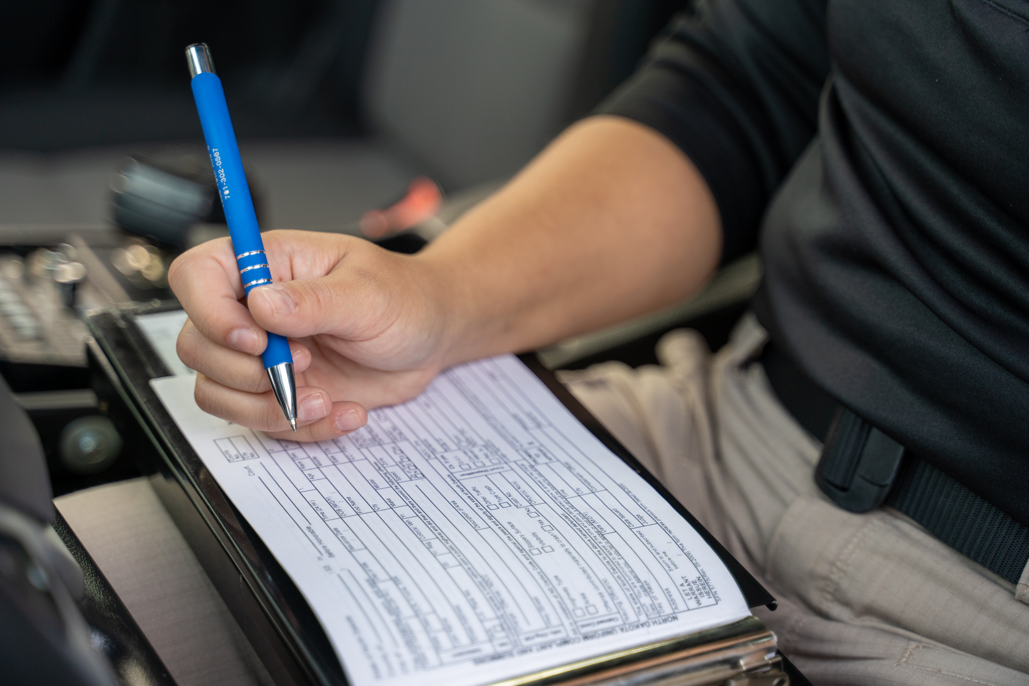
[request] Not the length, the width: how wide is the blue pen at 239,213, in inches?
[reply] 0.3 in
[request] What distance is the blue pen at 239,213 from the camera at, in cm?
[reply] 38.3 cm
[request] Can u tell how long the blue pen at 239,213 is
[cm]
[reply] 13.5 cm
